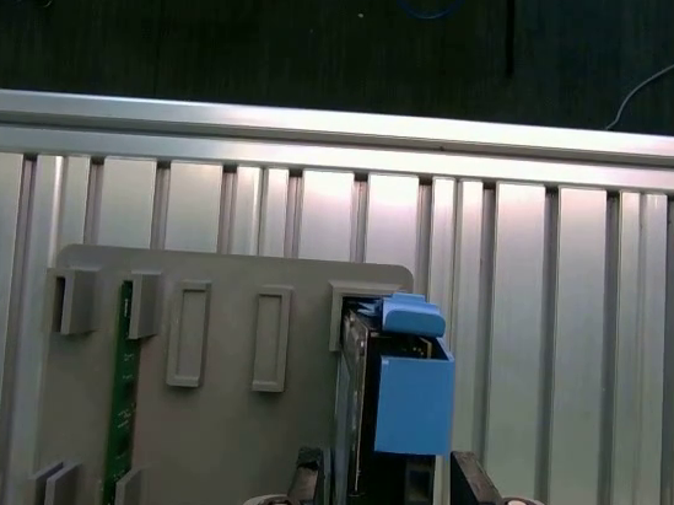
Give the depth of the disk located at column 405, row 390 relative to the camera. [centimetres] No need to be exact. 13 cm
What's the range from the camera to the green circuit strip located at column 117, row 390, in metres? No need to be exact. 0.26 m
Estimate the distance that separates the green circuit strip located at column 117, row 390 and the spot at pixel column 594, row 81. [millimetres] 1230 mm
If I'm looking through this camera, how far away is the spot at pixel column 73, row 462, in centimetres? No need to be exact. 28 cm
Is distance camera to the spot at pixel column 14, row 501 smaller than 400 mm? yep
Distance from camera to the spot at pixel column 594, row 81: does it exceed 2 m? nope
